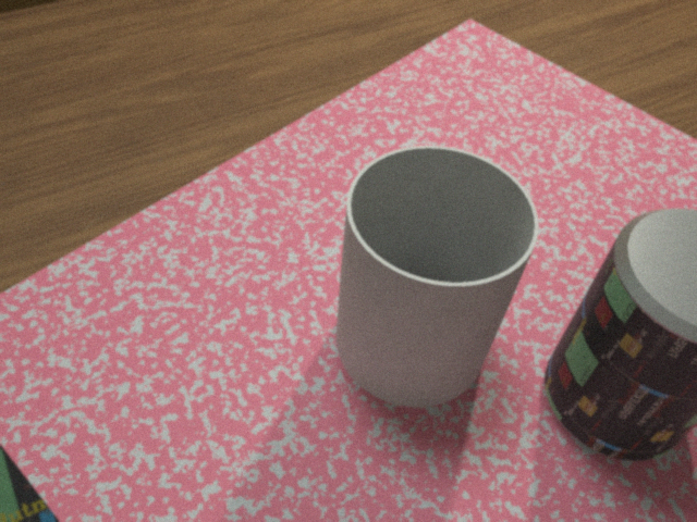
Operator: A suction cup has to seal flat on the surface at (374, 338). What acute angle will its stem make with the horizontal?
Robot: 0 degrees
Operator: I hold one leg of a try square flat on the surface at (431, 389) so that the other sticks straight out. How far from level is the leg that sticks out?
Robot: 1 degree
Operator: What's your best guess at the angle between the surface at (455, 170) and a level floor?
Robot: 90 degrees
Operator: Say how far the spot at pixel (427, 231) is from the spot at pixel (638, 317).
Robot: 13 centimeters
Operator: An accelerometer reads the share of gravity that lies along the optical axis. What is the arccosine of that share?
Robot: 40 degrees
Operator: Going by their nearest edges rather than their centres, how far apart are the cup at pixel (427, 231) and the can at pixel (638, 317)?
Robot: 3 centimeters
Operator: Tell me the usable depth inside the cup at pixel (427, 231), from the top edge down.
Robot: 10 centimeters
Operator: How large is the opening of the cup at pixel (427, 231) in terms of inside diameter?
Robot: 8 centimeters
